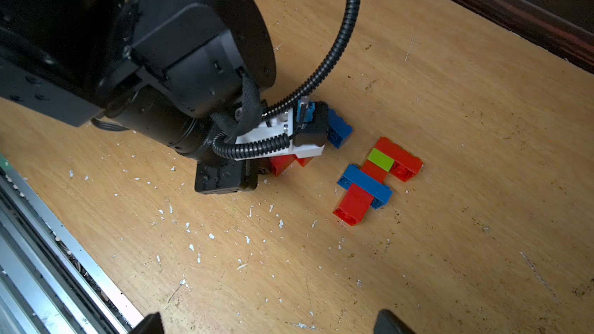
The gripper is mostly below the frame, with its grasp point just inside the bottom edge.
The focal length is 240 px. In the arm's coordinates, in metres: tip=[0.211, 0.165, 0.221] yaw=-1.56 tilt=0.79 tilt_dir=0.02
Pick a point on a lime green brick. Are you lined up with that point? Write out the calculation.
Lime green brick: at (380, 159)
Going straight down, the gripper lands at: (264, 291)
Offset right in the image ≈ 0.151 m
Offset up in the image ≈ 0.155 m
Image right, in the arm's axes = (cos(yaw), sin(yaw)) = (cos(-1.56), sin(-1.56)) = (0.011, -1.000)
Image up, in the arm's axes = (-sin(yaw), cos(yaw)) = (1.000, 0.011)
Move = offset right · image right + offset up · image up = 0.151 · (0.011, -1.000) + 0.155 · (1.000, 0.011) = (0.157, -0.149) m
New position = tip + move = (0.211, 0.165) + (0.157, -0.149) = (0.368, 0.016) m
Distance to move = √(0.157² + (-0.149)²) = 0.216 m
Lined up (within 0.02 m)? 0.216 ≥ 0.02, so no
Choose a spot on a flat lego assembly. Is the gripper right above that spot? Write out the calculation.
Flat lego assembly: at (364, 184)
Going straight down, the gripper lands at: (264, 291)
Offset right in the image ≈ 0.126 m
Offset up in the image ≈ 0.122 m
Image right, in the arm's axes = (cos(yaw), sin(yaw)) = (cos(-1.56), sin(-1.56)) = (0.011, -1.000)
Image up, in the arm's axes = (-sin(yaw), cos(yaw)) = (1.000, 0.011)
Move = offset right · image right + offset up · image up = 0.126 · (0.011, -1.000) + 0.122 · (1.000, 0.011) = (0.123, -0.125) m
New position = tip + move = (0.211, 0.165) + (0.123, -0.125) = (0.334, 0.040) m
Distance to move = √(0.123² + (-0.125)²) = 0.175 m
Lined up (within 0.02 m)? 0.175 ≥ 0.02, so no
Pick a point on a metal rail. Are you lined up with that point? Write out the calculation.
Metal rail: at (14, 273)
Going straight down, the gripper lands at: (264, 291)
Offset right in the image ≈ -0.335 m
Offset up in the image ≈ 0.017 m
Image right, in the arm's axes = (cos(yaw), sin(yaw)) = (cos(-1.56), sin(-1.56)) = (0.011, -1.000)
Image up, in the arm's axes = (-sin(yaw), cos(yaw)) = (1.000, 0.011)
Move = offset right · image right + offset up · image up = -0.335 · (0.011, -1.000) + 0.017 · (1.000, 0.011) = (0.013, 0.335) m
New position = tip + move = (0.211, 0.165) + (0.013, 0.335) = (0.224, 0.500) m
Distance to move = √(0.013² + 0.335²) = 0.335 m
Lined up (within 0.02 m)? 0.335 ≥ 0.02, so no
